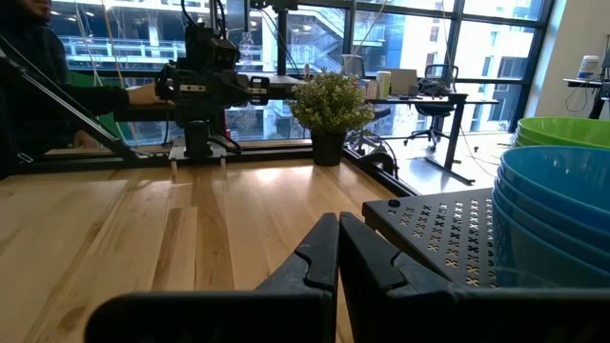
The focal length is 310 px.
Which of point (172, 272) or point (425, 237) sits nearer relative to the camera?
point (425, 237)

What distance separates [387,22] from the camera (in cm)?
364.9

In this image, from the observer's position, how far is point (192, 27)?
1.887ft

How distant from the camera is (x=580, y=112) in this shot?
4082mm

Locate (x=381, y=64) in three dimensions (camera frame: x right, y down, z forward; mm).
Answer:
(870, -1334, 3782)

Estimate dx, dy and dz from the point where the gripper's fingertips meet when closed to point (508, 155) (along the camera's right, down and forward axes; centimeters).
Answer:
(8.8, -2.7, 4.4)

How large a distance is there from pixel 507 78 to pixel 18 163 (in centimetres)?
530.0

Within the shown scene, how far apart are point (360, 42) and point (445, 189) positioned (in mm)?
1939

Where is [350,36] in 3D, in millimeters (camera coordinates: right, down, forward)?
(459, -1595, 3598)

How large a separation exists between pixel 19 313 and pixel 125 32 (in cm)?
342.7

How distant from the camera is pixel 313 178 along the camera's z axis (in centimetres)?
67.1

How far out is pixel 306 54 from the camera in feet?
11.594

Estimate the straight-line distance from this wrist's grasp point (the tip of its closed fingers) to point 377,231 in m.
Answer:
0.131

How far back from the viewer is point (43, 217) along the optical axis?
468 mm

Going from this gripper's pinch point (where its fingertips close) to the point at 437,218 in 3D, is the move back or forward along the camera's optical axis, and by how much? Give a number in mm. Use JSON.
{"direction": "forward", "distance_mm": 119}

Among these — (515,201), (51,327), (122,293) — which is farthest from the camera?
(122,293)

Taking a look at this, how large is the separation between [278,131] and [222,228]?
3.060m

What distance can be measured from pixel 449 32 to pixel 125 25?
3.725 meters

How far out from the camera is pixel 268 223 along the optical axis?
1.586ft

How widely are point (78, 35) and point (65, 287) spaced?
3.535m

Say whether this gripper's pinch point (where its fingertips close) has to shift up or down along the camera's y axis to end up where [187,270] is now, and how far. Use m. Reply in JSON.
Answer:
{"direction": "down", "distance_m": 0.100}

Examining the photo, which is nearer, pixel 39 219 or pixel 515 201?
pixel 515 201

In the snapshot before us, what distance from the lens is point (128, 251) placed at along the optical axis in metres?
0.399

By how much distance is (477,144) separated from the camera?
411.0cm

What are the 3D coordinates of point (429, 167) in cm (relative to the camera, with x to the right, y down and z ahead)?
(132.9, -5.9, 345.0)

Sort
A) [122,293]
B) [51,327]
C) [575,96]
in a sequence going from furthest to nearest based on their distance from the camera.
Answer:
[575,96] > [122,293] > [51,327]

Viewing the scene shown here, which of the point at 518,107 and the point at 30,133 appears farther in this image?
the point at 518,107
